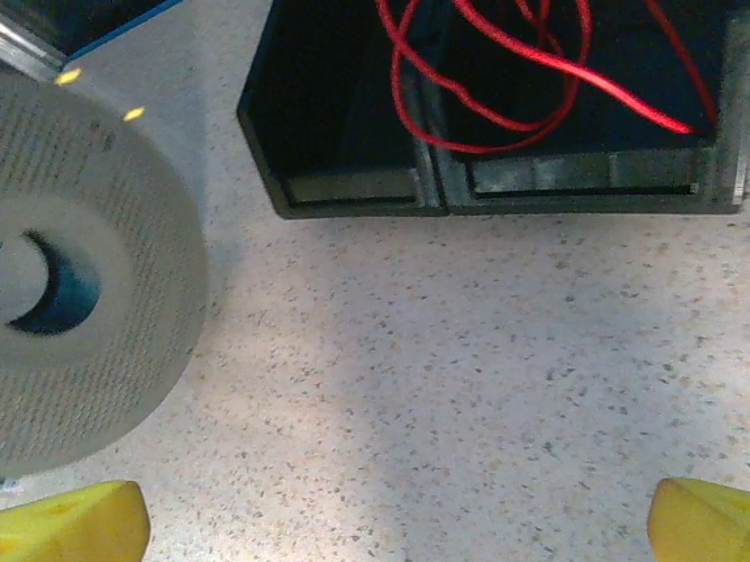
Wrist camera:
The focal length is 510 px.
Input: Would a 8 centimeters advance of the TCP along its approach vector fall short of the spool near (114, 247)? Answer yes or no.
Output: Yes
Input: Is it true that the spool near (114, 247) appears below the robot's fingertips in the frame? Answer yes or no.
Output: No.
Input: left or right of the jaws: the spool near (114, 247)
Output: Left for the spool near (114, 247).
